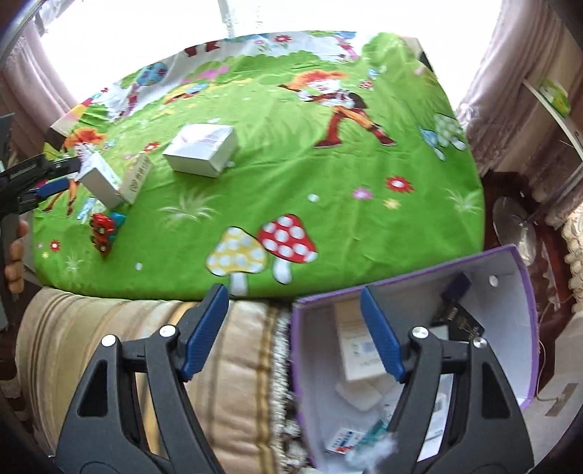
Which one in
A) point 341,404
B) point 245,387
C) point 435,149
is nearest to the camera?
point 245,387

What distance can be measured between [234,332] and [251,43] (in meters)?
0.64

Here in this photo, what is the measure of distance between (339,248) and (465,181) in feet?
0.68

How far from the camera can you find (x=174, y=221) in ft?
0.82

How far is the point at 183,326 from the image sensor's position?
7.6 cm

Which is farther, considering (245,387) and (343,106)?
(343,106)

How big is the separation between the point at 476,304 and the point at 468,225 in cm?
16.3

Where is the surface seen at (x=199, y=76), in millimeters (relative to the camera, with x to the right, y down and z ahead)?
(-246, -385, 446)

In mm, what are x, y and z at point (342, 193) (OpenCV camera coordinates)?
(53, -37, 248)

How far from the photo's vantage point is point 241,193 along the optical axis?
0.26 m

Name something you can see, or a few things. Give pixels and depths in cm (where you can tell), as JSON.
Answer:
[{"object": "cube box", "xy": [99, 180]}, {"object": "beige striped cushion", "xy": [146, 327], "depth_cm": 15.2}, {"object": "shelf", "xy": [553, 109]}, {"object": "purple storage box", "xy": [524, 291]}]

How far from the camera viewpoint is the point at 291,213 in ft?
0.79

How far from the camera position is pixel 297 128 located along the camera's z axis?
30.6cm

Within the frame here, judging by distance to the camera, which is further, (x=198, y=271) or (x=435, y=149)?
(x=435, y=149)

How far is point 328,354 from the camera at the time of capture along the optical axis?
0.826 feet

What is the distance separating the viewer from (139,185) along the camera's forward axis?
10.96 inches

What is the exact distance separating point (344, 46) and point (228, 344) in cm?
64.2

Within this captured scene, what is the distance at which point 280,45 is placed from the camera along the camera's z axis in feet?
1.46
